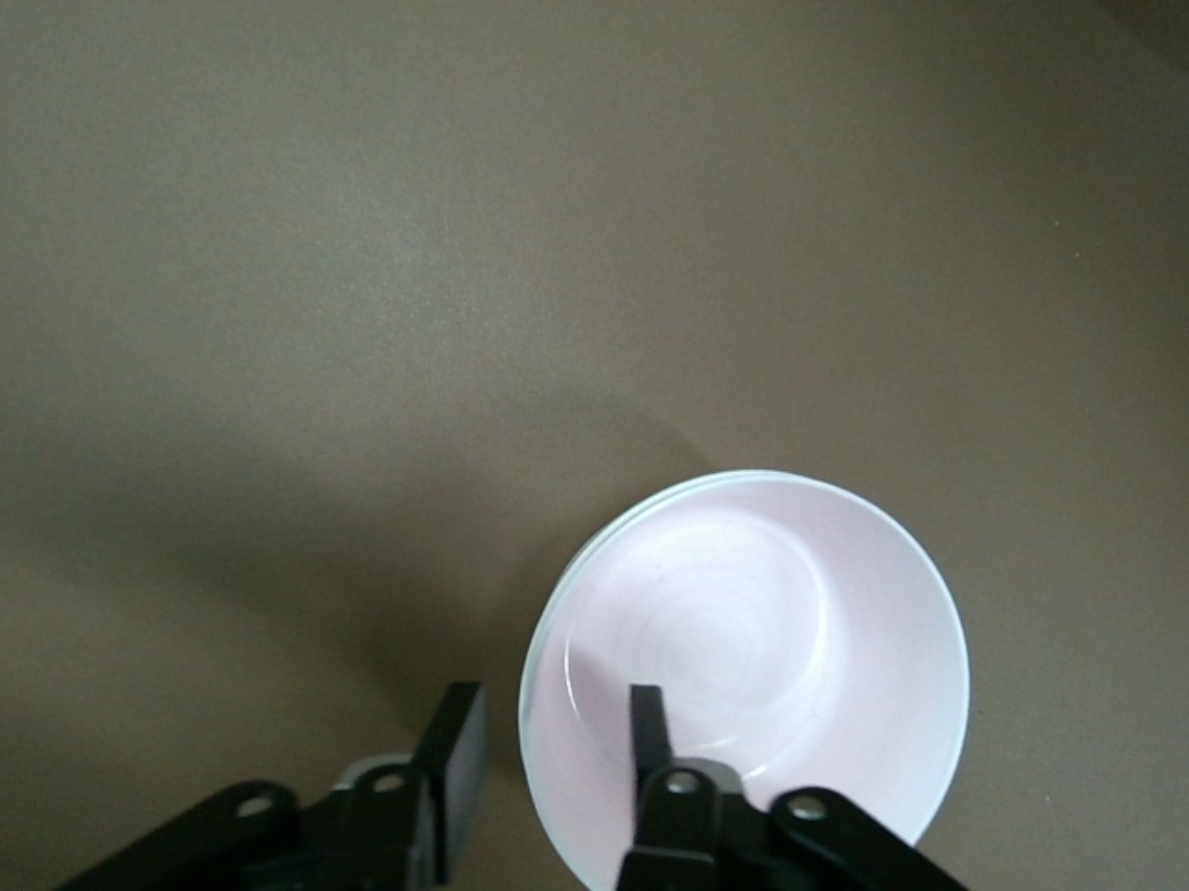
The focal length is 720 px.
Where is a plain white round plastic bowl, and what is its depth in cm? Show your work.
Position in the image: (794, 626)
Endpoints: (520, 702), (963, 636)
Apparent span = sqrt((963 - 520)^2 + (702 - 636)^2) = 448 px
Physical span ≈ 11.7 cm
Distance from the camera = focal length * physical span / apparent span = 720 * 11.7 / 448 = 18.8 cm
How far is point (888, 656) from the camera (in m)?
0.20
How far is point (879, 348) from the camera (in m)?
0.23
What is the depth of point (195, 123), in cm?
17.9
